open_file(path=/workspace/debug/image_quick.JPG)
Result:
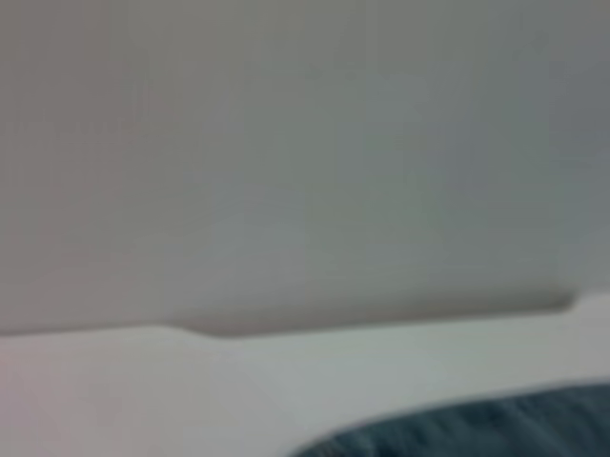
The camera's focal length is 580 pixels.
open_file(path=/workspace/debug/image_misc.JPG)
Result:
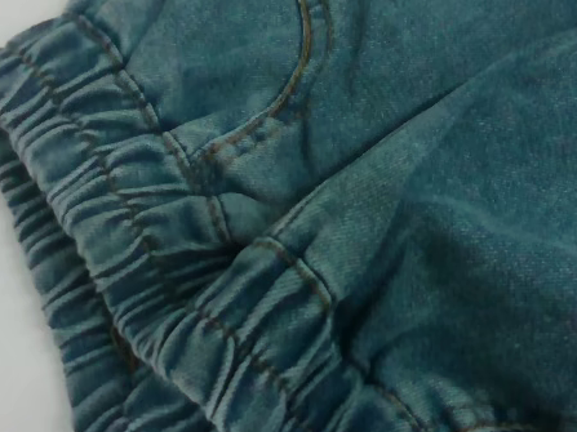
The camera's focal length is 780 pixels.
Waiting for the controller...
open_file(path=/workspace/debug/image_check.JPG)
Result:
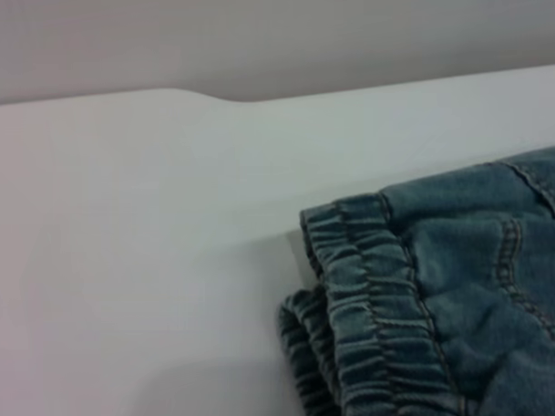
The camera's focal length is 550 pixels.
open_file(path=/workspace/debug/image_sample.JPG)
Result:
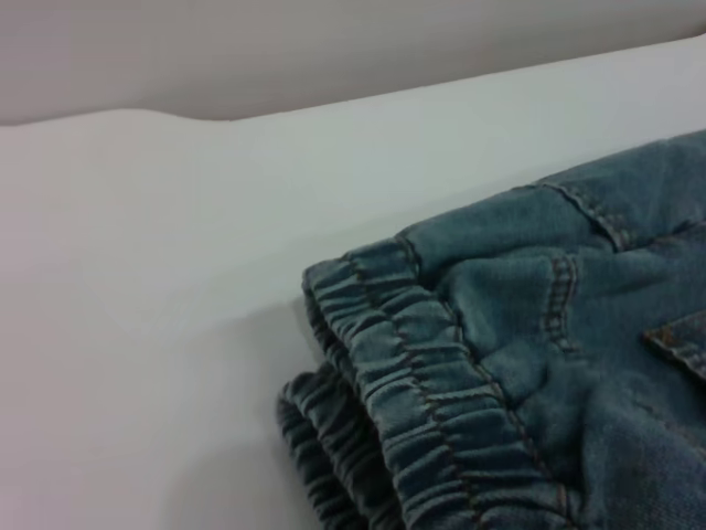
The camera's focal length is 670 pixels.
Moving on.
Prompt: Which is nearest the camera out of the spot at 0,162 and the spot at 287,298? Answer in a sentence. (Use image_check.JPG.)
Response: It looks like the spot at 287,298 is nearer.

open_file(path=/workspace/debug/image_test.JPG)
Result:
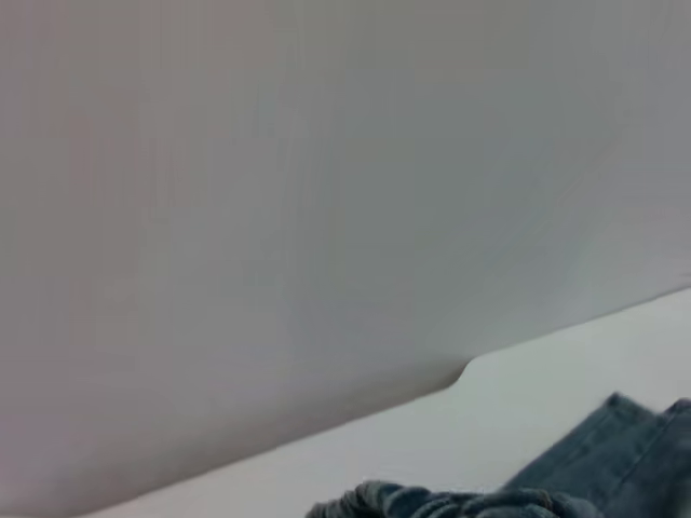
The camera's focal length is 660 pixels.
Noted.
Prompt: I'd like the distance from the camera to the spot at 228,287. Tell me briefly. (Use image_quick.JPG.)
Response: 0.447 m, roughly.

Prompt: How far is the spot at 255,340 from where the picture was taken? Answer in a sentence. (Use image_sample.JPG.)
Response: It's 0.263 m away.

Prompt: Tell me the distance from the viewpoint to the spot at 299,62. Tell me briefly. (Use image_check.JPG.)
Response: 0.378 m, roughly.

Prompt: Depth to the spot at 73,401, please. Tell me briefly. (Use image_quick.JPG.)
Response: 0.359 m from the camera.

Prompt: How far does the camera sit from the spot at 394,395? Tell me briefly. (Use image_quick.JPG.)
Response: Somewhere near 0.391 m.

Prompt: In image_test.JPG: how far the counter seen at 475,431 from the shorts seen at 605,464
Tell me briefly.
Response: Approximately 0.094 m.

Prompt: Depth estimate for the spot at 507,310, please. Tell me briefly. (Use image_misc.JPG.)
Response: Roughly 0.231 m from the viewpoint.

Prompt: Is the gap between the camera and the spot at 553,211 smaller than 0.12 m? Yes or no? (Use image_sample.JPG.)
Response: No.

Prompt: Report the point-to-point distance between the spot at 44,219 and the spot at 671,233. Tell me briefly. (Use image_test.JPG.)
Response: About 0.575 m apart.

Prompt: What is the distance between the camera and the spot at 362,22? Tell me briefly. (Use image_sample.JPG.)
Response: Close to 0.352 m.

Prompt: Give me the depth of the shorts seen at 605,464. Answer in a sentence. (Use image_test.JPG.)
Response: I'd estimate 0.485 m.

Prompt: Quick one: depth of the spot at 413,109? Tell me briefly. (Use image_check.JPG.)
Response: Around 0.364 m.

